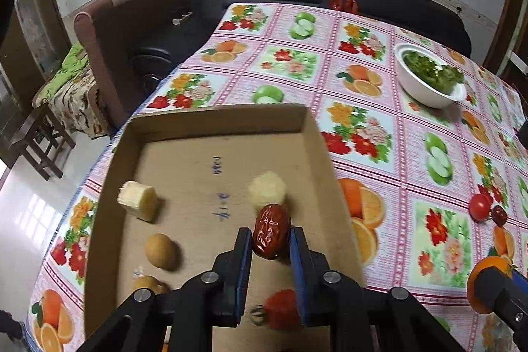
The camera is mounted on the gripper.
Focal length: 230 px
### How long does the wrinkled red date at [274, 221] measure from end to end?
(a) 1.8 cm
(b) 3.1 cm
(b)

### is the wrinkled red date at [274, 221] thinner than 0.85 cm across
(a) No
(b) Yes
(a)

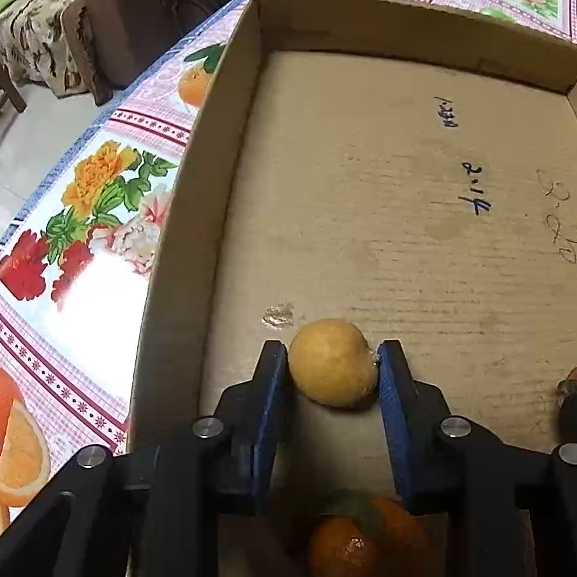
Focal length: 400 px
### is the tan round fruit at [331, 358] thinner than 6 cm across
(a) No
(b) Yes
(b)

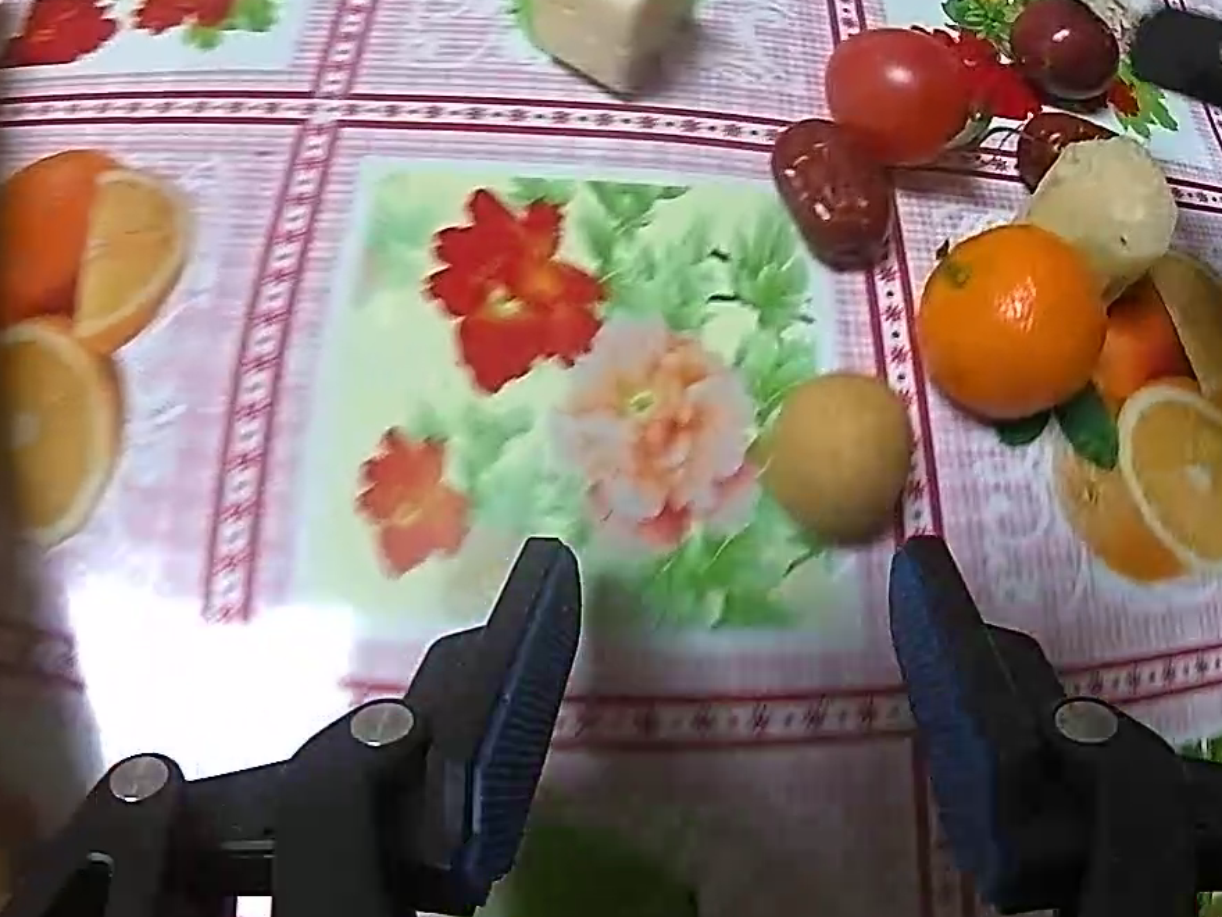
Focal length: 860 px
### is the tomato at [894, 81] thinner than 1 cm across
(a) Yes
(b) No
(b)

